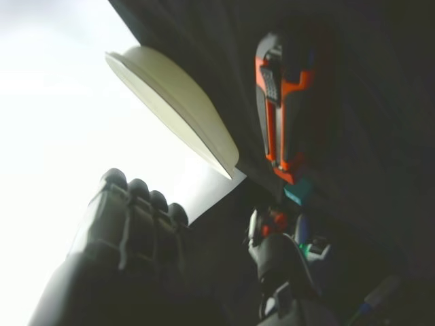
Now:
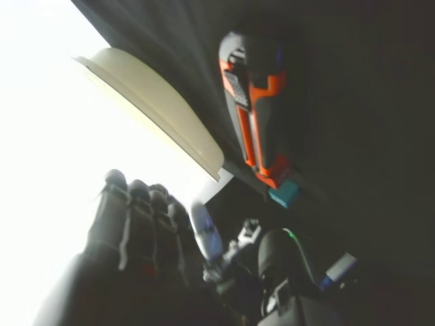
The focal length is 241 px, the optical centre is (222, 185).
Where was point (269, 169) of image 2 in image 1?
[289, 163]
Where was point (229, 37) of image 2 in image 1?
[268, 37]
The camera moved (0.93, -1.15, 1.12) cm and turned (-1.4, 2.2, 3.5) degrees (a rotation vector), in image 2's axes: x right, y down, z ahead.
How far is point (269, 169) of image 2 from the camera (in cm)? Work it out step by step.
Match in image 1: (289, 163)
Lens distortion: small
Without the rotation = (289, 163) rotated by (1.4, -2.2, -3.5) degrees = (278, 154)
Shift in y = 154 - 169 = -15 px
Pixels from centre = 154 - 185 = -31 px
Depth = (focal length * move down - pixels from centre * move ahead) / shift = (241 * (-1.15) - (-31) * 1.12) / (-15) = (-277.15 - (-34.72)) / (-15) = -242.43 / (-15) = 16.2 cm
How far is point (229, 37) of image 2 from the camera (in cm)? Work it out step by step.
Match in image 1: (268, 37)
Lens distortion: too large to triangulate
Depth by eye ~ 8.5 cm
